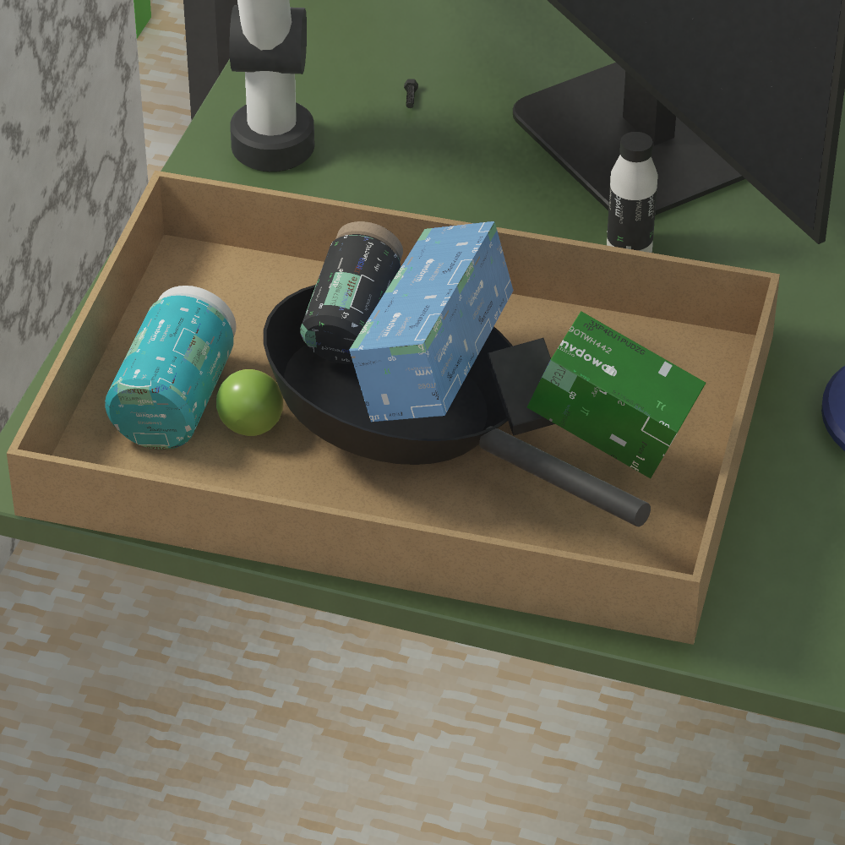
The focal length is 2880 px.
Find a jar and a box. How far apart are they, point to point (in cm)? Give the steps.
Jar: at (171, 368), depth ≈ 252.2 cm
Box: at (432, 322), depth ≈ 243.9 cm
Gap in the image plane ≈ 23.1 cm
Depth gap = 252.2 − 243.9 = 8.3 cm
Total distance = √(gap in the image plane² + depth gap²) = √(23.1² + 8.3²) = 24.5 cm
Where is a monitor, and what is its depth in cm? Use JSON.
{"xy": [705, 99], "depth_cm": 273.3}
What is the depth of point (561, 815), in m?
3.344
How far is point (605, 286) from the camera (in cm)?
268.2
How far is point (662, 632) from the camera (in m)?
2.399
